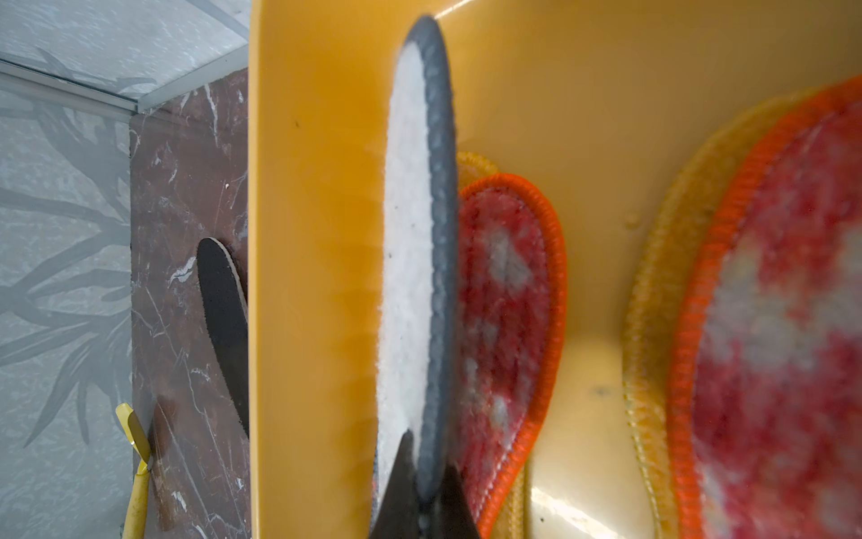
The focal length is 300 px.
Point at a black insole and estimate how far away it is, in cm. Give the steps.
Position in the image: (226, 313)
Edges: (213, 238), (246, 434)
Apparent size = √((246 - 213)² + (434 - 238)²) = 199 px
True size ≈ 17.0 cm
Distance from the camera = focal length · true size / apparent size = 300 · 17.0 / 199 = 25.6 cm
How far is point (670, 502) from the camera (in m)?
0.093
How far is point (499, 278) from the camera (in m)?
0.106
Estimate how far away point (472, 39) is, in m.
0.131
